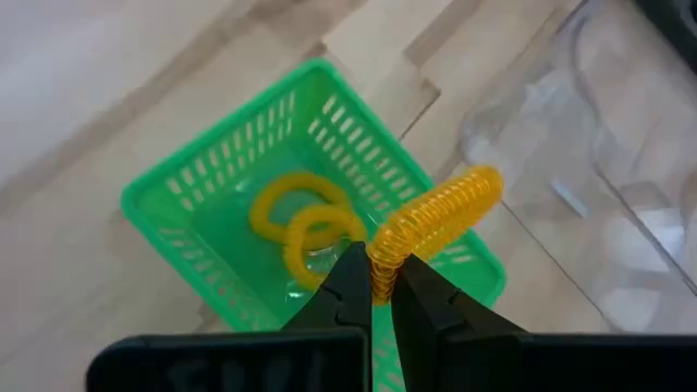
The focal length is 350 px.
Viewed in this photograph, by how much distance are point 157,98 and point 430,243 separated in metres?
0.178

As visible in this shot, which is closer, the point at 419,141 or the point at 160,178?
the point at 160,178

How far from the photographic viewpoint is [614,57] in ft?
1.141

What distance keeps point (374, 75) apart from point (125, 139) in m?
0.161

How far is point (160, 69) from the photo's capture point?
202 millimetres

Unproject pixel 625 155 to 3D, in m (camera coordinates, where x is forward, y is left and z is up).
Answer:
(0.325, -0.255, 0.041)

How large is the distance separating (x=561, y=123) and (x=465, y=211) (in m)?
0.260

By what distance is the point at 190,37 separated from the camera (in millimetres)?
212

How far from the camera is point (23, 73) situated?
0.589ft

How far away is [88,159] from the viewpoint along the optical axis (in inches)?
7.16

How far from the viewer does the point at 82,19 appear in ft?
0.635

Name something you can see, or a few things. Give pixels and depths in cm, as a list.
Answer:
- orange spring keychain (438, 216): 9.5 cm

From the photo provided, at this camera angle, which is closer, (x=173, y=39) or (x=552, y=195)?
(x=173, y=39)

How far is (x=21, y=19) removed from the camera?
0.184 meters

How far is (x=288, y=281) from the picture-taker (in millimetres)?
202

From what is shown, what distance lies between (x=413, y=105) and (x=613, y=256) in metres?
0.216

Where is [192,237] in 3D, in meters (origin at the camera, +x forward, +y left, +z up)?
(0.184, 0.084, -0.020)

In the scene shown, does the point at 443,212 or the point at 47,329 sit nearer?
the point at 443,212
